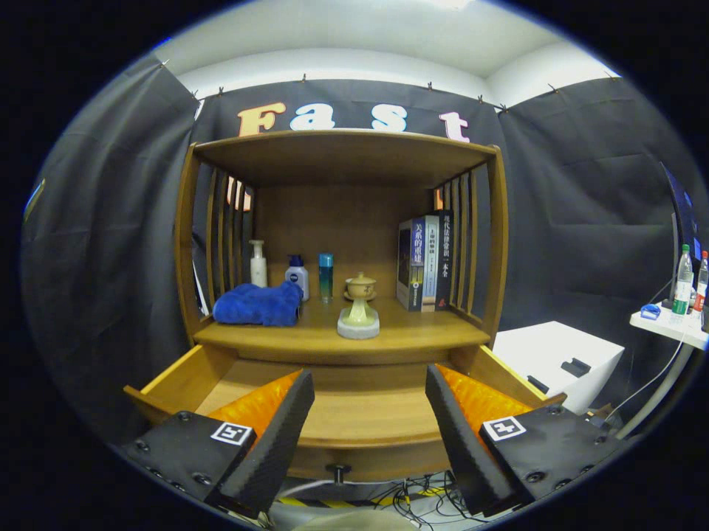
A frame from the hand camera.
What's the as-the-crow-flies distance from the surface at (285, 372) to the surface at (262, 306) in m? No need to be exact. Leave out the unit.
0.18

Depth estimate for the surface at (495, 288), please. [m] No need to be exact. Leave out the unit.
0.37

The surface at (220, 371) to the surface at (324, 436), how far in m? No need to be exact. Leave out the unit.
0.27

What's the distance to the surface at (324, 436) from the camera position in m? No need to be exact. Leave out the unit.
0.26

Which is farther out, the surface at (262, 306) or the surface at (573, 229)?
surface at (573, 229)

In this image, is the surface at (486, 202) over 2 m away from the camera?
No.

